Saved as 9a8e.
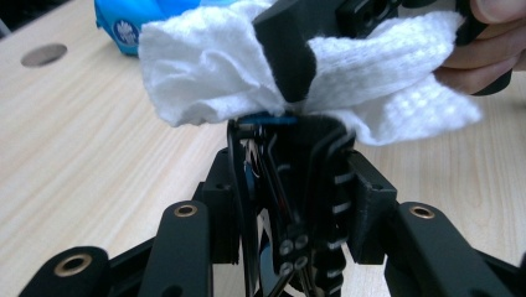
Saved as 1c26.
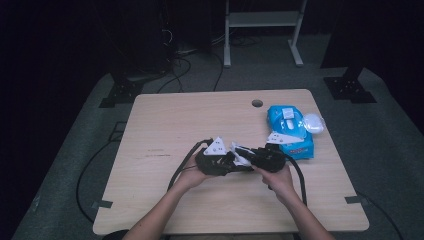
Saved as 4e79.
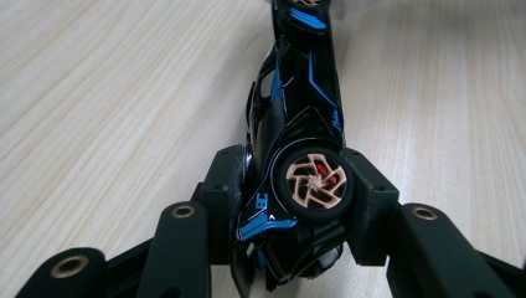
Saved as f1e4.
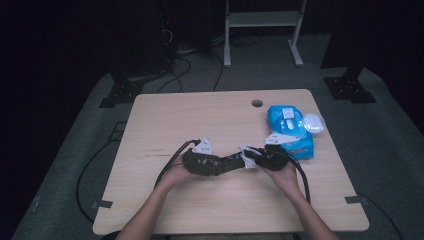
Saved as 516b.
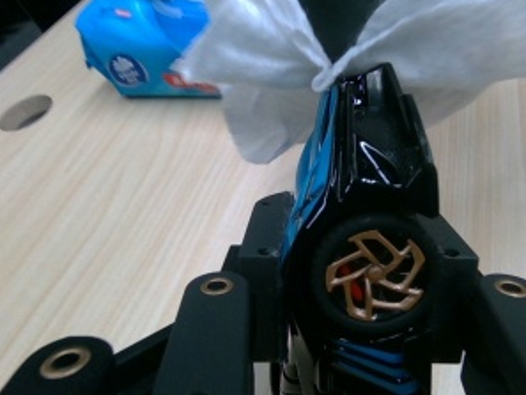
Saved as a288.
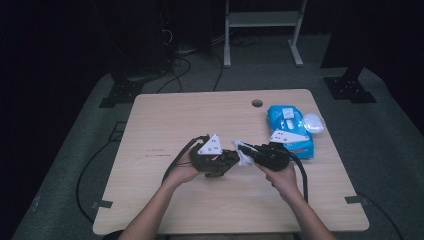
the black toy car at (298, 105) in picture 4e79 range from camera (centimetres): 9
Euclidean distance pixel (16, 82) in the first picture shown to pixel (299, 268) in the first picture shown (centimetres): 36
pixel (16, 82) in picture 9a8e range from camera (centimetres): 29
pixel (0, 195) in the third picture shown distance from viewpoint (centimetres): 14
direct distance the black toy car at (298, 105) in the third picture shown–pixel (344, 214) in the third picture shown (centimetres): 4
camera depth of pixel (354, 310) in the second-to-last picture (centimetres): 7
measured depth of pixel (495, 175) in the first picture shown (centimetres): 19
